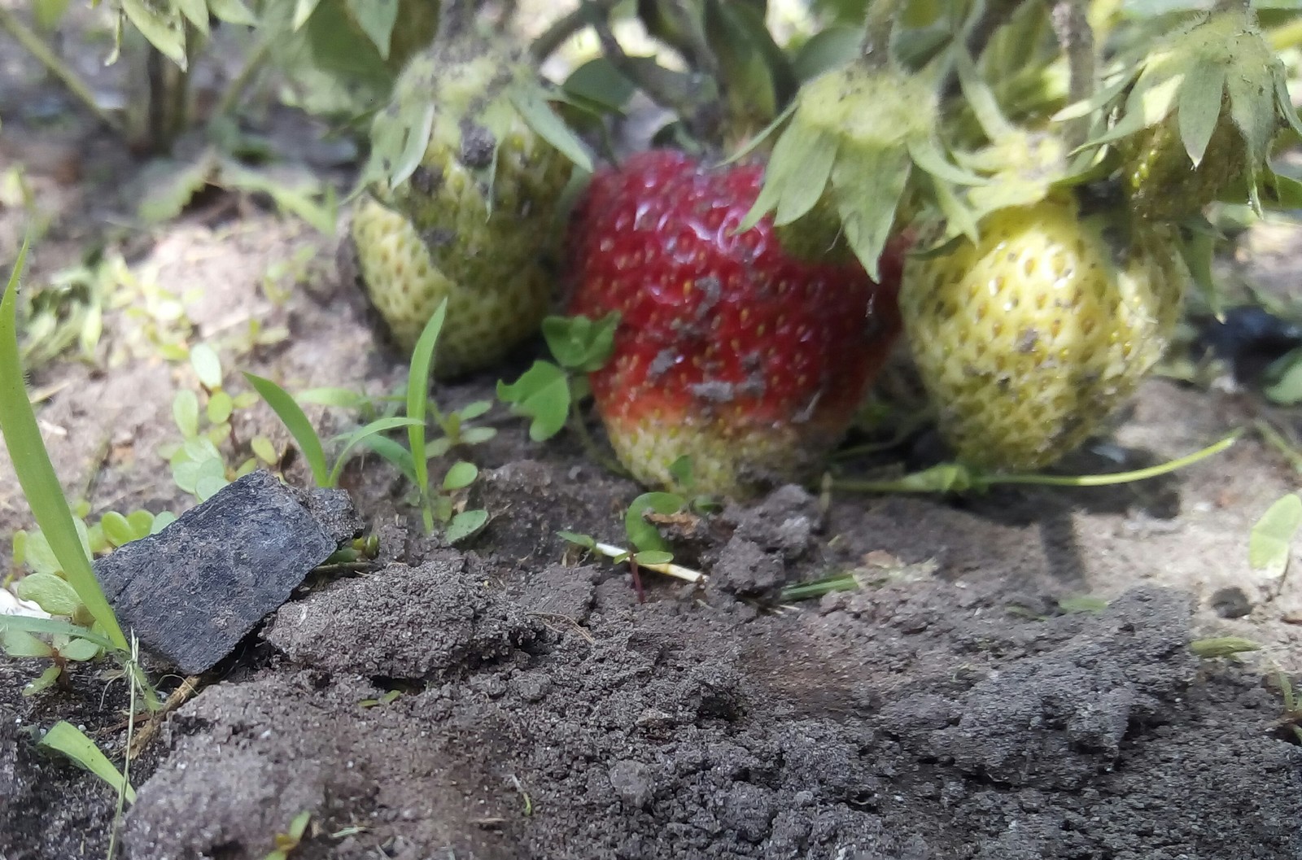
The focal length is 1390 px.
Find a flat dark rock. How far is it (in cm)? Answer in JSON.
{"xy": [223, 568], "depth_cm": 12.5}
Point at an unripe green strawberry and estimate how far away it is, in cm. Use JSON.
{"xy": [461, 204], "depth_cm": 15.0}
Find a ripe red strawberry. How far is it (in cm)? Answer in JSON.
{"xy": [719, 327], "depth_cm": 15.4}
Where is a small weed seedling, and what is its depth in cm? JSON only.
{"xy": [391, 449], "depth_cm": 14.6}
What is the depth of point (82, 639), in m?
0.125
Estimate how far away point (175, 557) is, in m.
0.126
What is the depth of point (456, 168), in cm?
14.8
